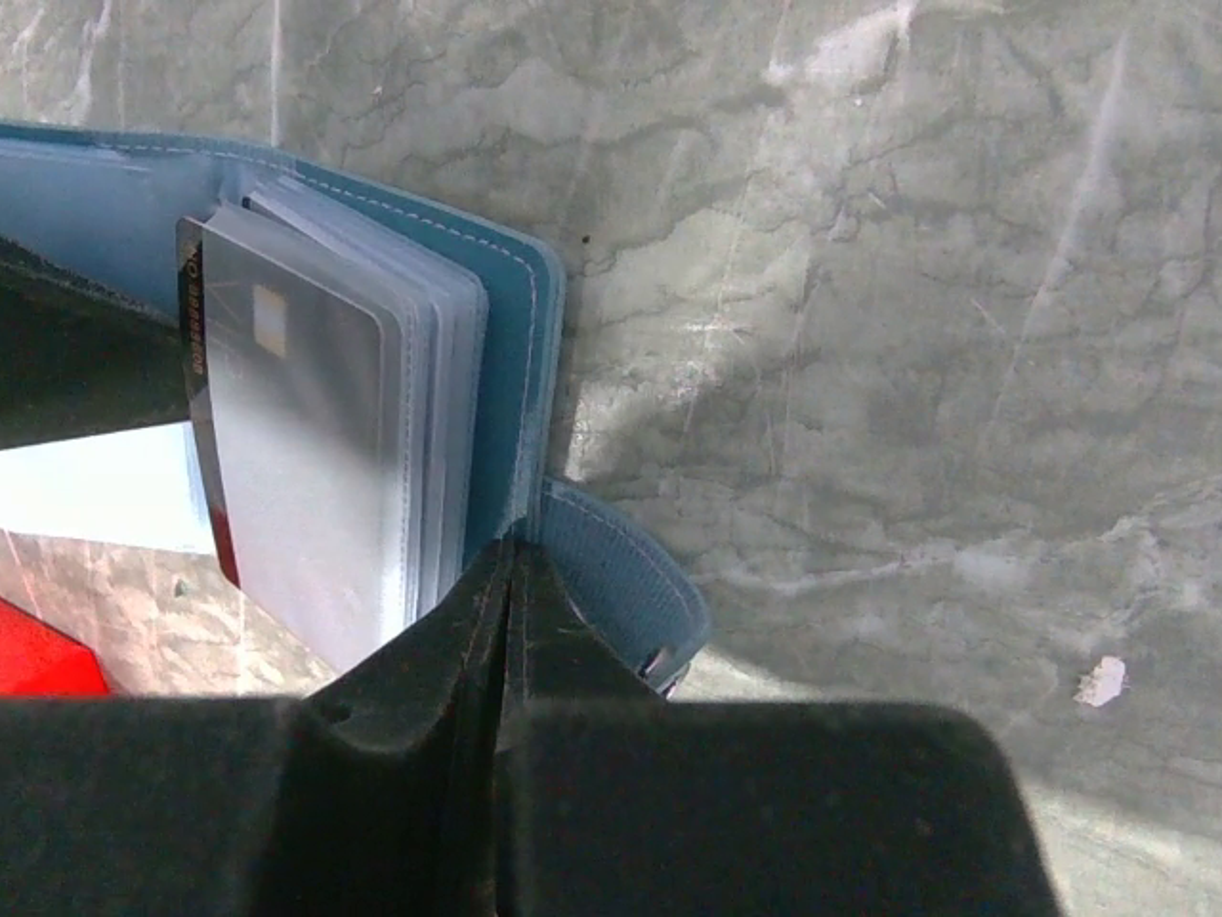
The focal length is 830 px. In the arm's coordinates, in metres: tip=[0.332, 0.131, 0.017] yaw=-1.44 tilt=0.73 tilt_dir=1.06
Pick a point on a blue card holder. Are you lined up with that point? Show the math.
Blue card holder: pixel (83, 191)
Going straight down, the gripper lands at: (533, 544)
Error right in the image ≈ -0.086 m
Error up in the image ≈ 0.059 m
Image right, in the arm's axes = (cos(yaw), sin(yaw)) = (cos(-1.44), sin(-1.44)) = (0.130, -0.991)
Image up, in the arm's axes = (-sin(yaw), cos(yaw)) = (0.991, 0.130)
Move = error right * image right + error up * image up = -0.086 * (0.130, -0.991) + 0.059 * (0.991, 0.130) = (0.047, 0.093) m
Goal = tip + move = (0.332, 0.131) + (0.047, 0.093) = (0.379, 0.224) m
Length of the move = sqrt(0.047^2 + 0.093^2) = 0.104 m
Lined up (within 0.02 m)? 0.104 >= 0.02, so no
